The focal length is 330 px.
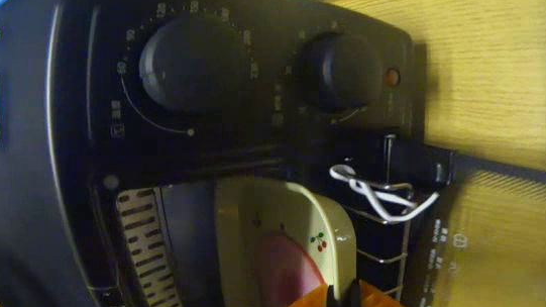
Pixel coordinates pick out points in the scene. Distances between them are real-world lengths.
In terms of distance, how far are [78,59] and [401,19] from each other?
0.19m

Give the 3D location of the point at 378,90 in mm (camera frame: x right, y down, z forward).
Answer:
(46, -32, 136)

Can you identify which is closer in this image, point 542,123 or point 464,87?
point 542,123

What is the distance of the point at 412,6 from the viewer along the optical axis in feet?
0.58

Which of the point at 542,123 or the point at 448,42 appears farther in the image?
the point at 448,42

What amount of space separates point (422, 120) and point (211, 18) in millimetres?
146

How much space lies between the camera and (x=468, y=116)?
0.16 meters

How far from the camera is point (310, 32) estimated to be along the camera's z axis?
0.423 feet

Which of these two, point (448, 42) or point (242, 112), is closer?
point (242, 112)

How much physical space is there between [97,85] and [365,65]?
0.340ft

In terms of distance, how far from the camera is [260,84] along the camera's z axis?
12.2 cm

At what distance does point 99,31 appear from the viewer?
0.291ft

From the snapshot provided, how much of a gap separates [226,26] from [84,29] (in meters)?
0.05

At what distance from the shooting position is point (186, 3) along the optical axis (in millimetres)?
102

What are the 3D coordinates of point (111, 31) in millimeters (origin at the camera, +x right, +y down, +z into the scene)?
(-55, -44, 91)

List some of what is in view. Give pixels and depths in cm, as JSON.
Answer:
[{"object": "cream plate", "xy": [285, 243], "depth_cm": 16.7}]

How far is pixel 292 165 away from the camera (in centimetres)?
13.9

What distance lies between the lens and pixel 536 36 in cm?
11.0
